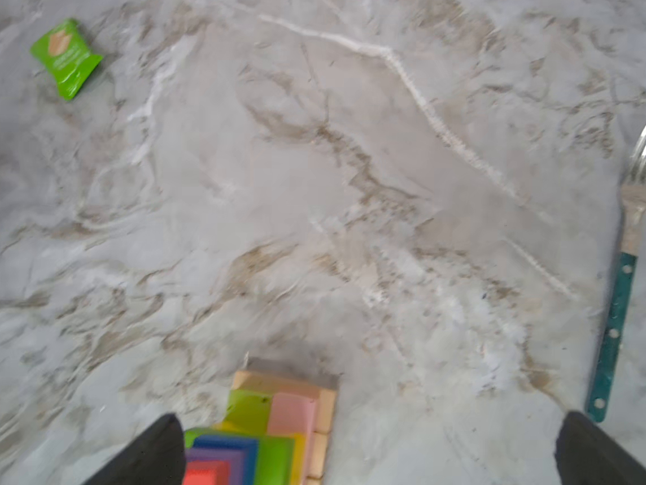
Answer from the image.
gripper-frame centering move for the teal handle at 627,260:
193 mm to the right, 69 mm down
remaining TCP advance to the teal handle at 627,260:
174 mm
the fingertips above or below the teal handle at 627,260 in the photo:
below
